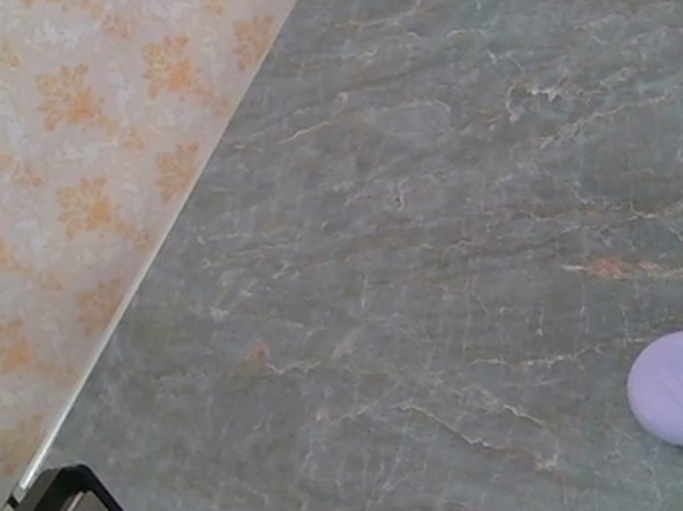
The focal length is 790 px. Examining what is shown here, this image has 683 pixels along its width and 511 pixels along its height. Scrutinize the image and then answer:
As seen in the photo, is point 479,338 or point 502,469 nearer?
point 502,469

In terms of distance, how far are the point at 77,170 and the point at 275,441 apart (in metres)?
0.334

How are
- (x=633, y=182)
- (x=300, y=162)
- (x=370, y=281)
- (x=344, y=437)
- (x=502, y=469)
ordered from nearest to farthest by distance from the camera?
(x=502, y=469)
(x=633, y=182)
(x=344, y=437)
(x=370, y=281)
(x=300, y=162)

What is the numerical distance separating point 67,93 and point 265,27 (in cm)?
20.0

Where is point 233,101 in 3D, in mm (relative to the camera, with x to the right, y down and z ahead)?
(-102, -144, 767)

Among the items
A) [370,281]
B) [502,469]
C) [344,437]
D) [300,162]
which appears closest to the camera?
[502,469]

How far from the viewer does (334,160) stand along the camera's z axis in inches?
22.24

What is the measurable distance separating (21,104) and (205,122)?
165mm

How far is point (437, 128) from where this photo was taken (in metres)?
0.512

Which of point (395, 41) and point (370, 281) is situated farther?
point (395, 41)

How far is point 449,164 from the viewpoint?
491 millimetres

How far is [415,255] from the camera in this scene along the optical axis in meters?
0.476

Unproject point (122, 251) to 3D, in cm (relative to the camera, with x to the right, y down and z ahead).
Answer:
(-19.9, -0.3, 73.2)

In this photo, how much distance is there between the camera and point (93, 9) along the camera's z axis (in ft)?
2.187

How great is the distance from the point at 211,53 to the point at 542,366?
0.478 meters

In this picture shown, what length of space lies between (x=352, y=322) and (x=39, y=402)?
0.375m

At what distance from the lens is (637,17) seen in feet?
1.472

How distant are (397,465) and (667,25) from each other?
0.282 meters

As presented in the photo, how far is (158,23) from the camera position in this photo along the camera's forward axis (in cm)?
70.2

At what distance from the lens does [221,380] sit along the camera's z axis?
1.772ft

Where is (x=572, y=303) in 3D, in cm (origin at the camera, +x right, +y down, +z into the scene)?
(11.7, 2.5, 39.3)

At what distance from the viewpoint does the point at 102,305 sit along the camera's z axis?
0.734 m

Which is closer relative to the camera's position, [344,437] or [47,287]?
[344,437]
